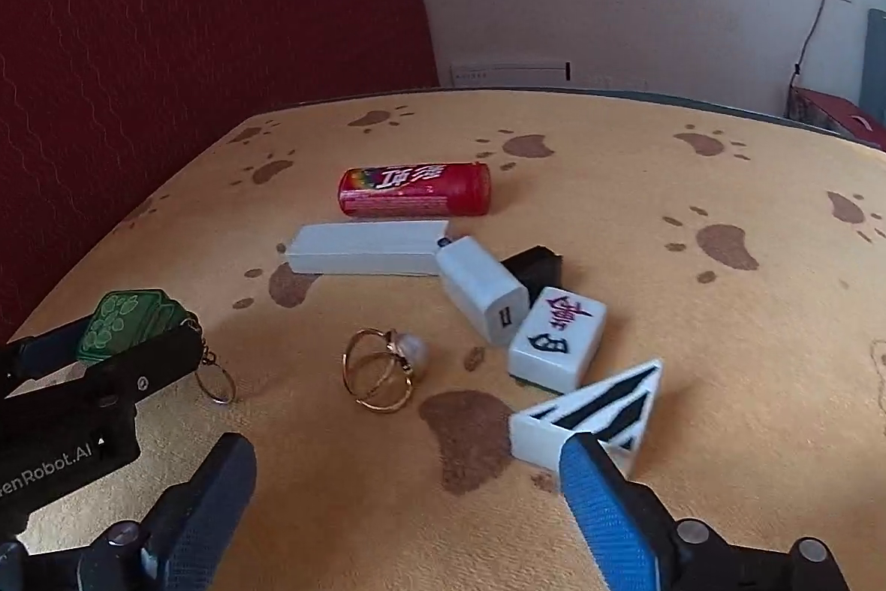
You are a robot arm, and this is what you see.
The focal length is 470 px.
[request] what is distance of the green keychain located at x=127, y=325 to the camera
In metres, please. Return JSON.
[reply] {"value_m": 0.177}
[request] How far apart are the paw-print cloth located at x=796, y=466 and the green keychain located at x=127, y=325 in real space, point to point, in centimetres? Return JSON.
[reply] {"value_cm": 28.3}
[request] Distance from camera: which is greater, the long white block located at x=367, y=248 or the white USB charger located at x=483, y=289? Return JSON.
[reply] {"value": "long white block"}
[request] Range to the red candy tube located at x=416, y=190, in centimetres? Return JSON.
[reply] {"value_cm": 26.3}
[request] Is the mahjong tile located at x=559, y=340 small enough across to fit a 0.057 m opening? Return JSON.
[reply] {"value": true}
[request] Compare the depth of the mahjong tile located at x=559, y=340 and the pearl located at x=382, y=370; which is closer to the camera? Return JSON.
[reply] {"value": "mahjong tile"}
